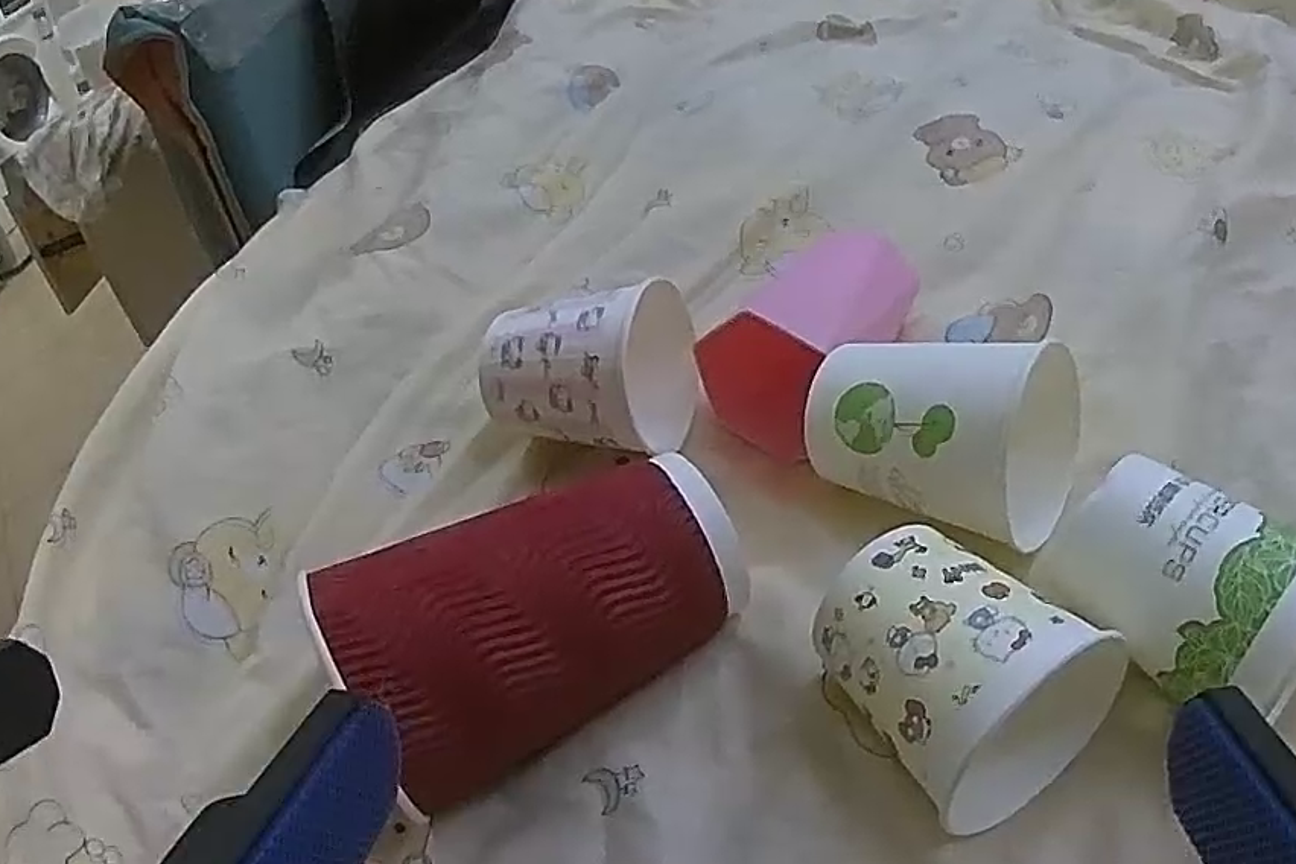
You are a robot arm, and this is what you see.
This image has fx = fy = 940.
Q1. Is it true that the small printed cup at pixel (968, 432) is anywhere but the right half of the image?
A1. No

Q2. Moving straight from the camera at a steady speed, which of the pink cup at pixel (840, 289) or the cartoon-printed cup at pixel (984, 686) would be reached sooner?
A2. The cartoon-printed cup

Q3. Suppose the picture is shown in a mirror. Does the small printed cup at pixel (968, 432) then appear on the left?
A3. Yes

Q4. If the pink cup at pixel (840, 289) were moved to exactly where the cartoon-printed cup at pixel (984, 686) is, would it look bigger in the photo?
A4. Yes

